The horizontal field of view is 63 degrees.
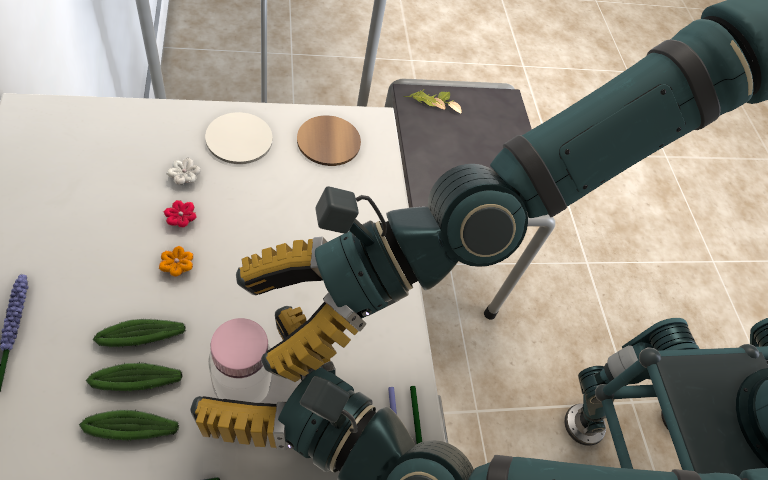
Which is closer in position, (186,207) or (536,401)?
(186,207)

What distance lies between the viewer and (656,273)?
177.4 centimetres

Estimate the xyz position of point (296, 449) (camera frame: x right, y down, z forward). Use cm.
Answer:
(-7.2, 17.4, 51.9)

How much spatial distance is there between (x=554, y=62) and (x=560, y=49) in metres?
0.083

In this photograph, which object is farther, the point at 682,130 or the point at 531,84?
the point at 531,84

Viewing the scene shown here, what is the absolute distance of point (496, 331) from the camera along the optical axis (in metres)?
1.592

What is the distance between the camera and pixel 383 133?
0.812 meters

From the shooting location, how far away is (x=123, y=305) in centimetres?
62.8

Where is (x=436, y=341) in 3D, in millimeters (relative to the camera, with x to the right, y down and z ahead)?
(130, 251, 1550)

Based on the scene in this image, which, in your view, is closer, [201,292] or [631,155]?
[631,155]

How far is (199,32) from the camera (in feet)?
6.634

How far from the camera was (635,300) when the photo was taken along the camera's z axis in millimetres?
1712

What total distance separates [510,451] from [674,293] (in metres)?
0.695

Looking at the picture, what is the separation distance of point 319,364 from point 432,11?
6.577 feet

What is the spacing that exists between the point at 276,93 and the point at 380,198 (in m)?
1.283

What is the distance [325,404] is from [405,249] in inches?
5.13

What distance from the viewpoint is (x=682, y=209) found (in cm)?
192.7

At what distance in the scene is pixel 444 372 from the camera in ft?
4.948

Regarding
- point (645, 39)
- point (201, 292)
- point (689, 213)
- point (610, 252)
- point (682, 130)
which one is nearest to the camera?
point (682, 130)

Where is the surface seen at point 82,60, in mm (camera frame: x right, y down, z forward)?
(-549, -327, 1141)

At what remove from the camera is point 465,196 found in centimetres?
47.7

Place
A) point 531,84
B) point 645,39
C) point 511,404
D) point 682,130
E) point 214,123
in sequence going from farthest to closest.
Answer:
1. point 645,39
2. point 531,84
3. point 511,404
4. point 214,123
5. point 682,130

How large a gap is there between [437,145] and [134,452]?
91.0 cm
